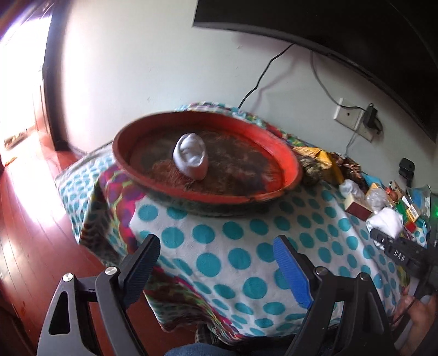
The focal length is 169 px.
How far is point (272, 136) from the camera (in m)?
0.351
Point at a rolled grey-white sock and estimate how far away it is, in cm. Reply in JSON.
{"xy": [191, 157], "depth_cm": 22.1}
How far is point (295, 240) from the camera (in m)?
0.185
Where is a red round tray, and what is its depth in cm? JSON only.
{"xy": [287, 157], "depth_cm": 30.2}
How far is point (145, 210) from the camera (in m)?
0.183
